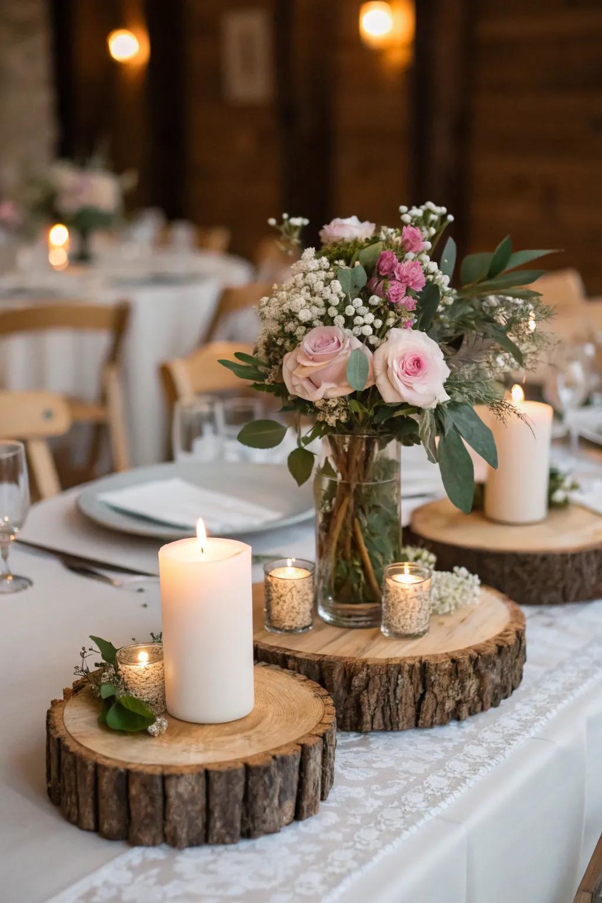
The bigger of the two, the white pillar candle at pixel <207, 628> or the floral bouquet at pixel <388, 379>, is the floral bouquet.
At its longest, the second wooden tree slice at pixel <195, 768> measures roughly 0.7 ft.
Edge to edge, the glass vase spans 0.3 ft.
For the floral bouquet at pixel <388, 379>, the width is 0.9 ft.
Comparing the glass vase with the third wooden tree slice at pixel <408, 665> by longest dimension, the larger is the third wooden tree slice.
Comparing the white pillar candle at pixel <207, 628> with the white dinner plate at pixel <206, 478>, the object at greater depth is the white dinner plate.
